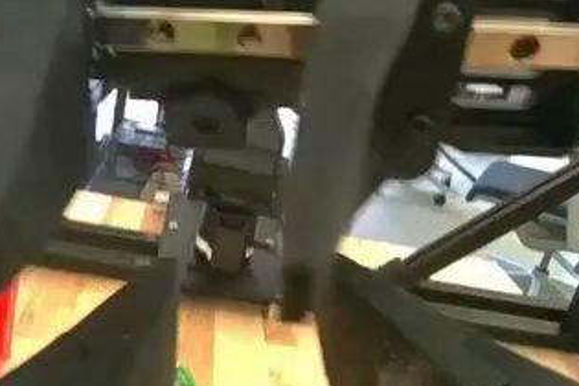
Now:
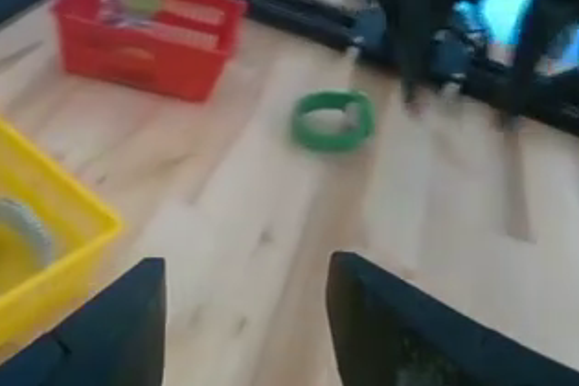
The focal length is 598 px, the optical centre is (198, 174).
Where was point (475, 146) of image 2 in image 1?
[318, 377]
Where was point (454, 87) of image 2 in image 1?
[277, 311]
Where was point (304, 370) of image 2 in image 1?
out of view
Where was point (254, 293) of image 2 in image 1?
out of view
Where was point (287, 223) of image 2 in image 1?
out of view
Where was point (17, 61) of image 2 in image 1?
out of view
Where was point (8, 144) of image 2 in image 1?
out of view
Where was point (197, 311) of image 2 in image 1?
out of view
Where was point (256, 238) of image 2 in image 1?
out of view
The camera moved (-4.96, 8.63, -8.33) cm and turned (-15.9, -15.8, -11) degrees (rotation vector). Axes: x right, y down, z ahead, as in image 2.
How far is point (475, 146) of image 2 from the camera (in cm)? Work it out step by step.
Same point in image 1: (318, 377)
Lens distortion: small
Without the rotation = (318, 377) rotated by (15.9, 15.8, 11) degrees = (463, 249)
Disparity in y = 249 - 146 = 103 px
Pixels from centre = 249 - 174 = 75 px
Depth = (focal length * move down - pixels from centre * move ahead) / disparity = (598 * 8.63 - 75 * (-8.33)) / 103 = (5160.74 - (-624.75)) / 103 = 5785.49 / 103 = 56.2 cm
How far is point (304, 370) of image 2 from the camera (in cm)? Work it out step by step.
Same point in image 1: out of view, so can't triangulate
Depth by eye ~ 33.0 cm
